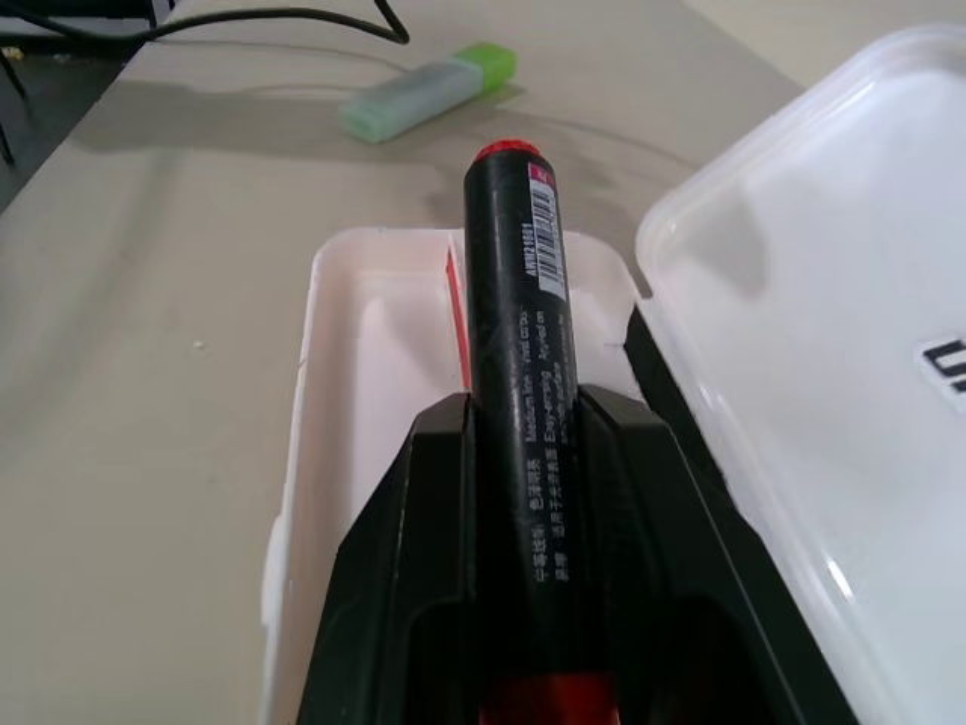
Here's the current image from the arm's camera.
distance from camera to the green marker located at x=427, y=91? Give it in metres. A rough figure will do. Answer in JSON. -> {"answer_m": 0.26}
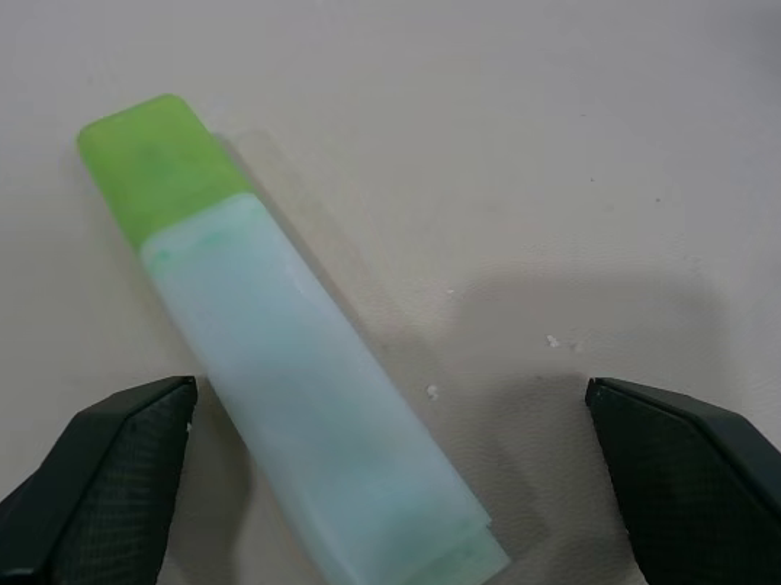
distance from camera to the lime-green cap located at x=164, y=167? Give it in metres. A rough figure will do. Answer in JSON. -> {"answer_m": 0.11}
